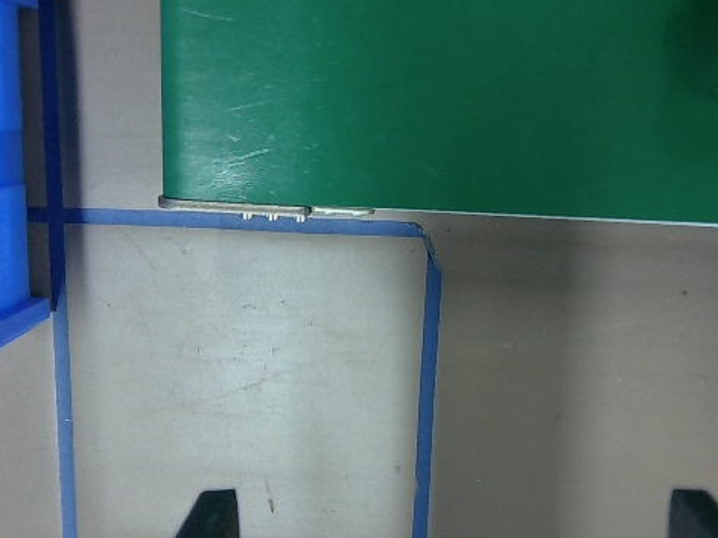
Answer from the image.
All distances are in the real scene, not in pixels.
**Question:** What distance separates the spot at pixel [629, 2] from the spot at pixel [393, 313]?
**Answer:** It's about 9.0 in.

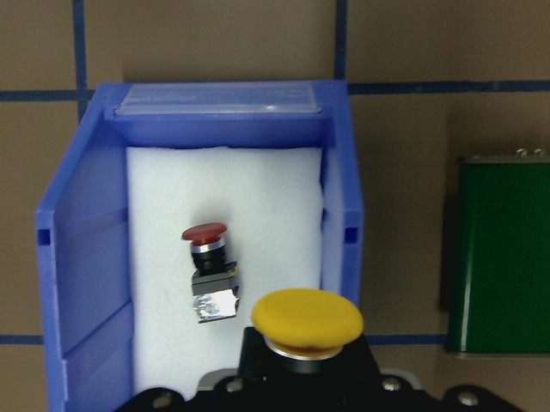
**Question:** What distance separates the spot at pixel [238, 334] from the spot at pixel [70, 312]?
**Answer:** It's about 5.8 in.

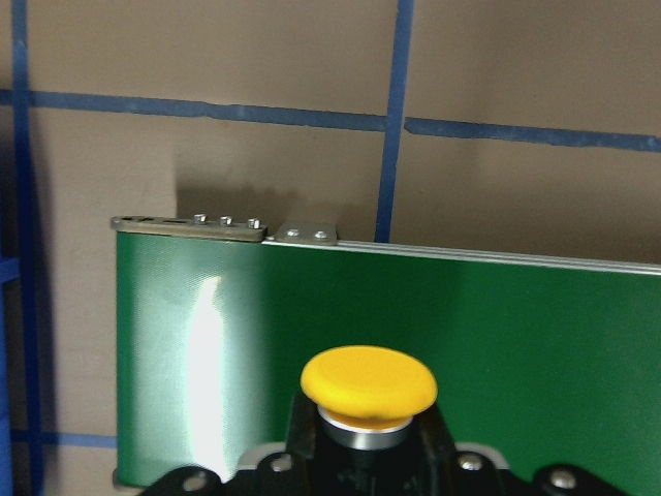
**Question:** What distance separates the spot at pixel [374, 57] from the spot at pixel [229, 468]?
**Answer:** It's about 10.3 in.

